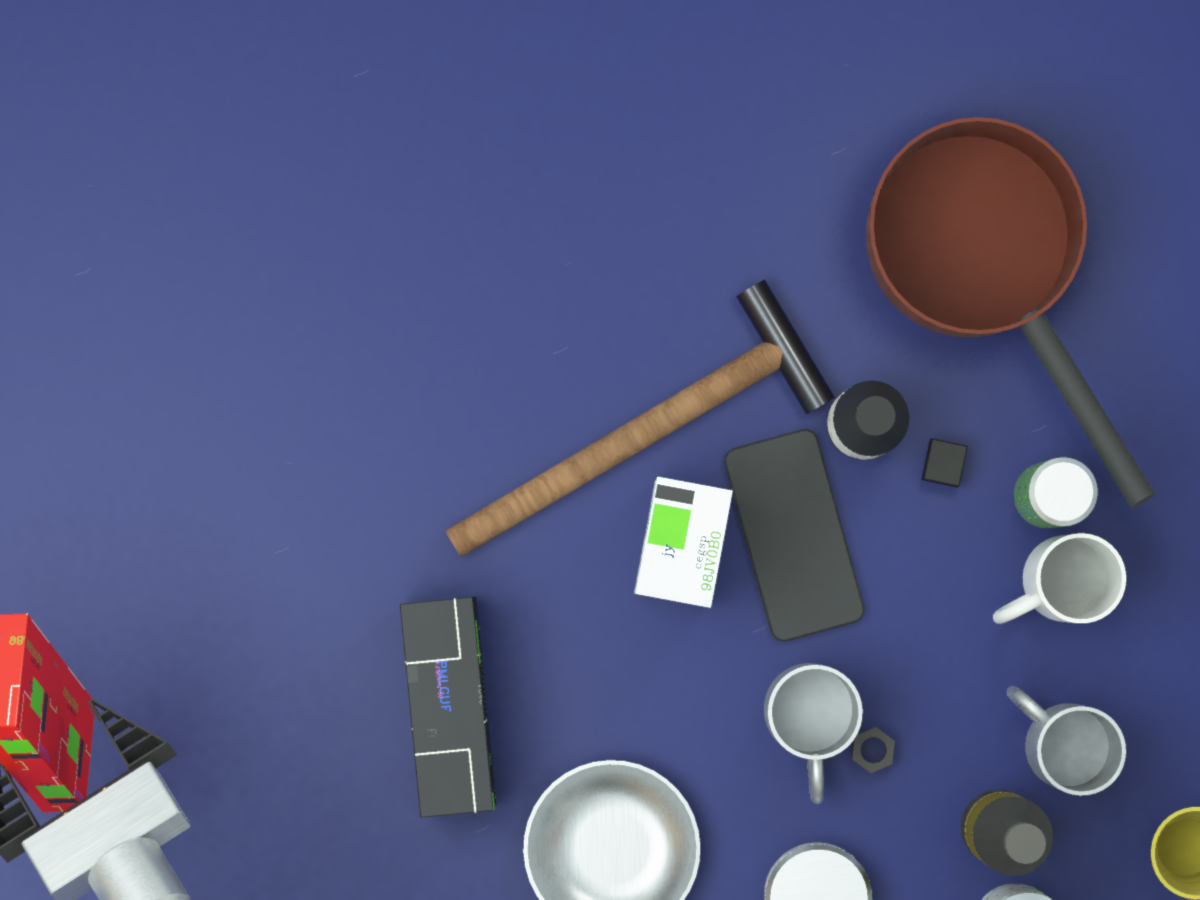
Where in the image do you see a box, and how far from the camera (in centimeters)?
[683,542], 338.4 centimeters

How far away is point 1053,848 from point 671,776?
12.25 inches

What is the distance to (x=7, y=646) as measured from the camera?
324.6 centimetres

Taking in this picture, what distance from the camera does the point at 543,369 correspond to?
3.545 m

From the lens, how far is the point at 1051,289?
3.536 meters

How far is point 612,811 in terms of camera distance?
353.0 centimetres

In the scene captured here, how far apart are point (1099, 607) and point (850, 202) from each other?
15.02 inches

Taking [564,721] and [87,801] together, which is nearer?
[87,801]

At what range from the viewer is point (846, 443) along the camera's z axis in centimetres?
342.7

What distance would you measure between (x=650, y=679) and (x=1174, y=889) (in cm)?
44.7

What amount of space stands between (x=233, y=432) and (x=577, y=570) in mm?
298

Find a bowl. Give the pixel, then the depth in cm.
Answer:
(611, 836), 352.9 cm

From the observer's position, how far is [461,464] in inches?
139.46

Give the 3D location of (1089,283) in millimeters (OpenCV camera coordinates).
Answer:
(394, -134, 3547)

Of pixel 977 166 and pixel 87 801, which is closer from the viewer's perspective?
pixel 87 801

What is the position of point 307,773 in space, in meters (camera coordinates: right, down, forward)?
(-0.234, 0.259, 3.535)

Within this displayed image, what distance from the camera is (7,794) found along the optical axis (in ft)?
10.786

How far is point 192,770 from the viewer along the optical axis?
139.16 inches
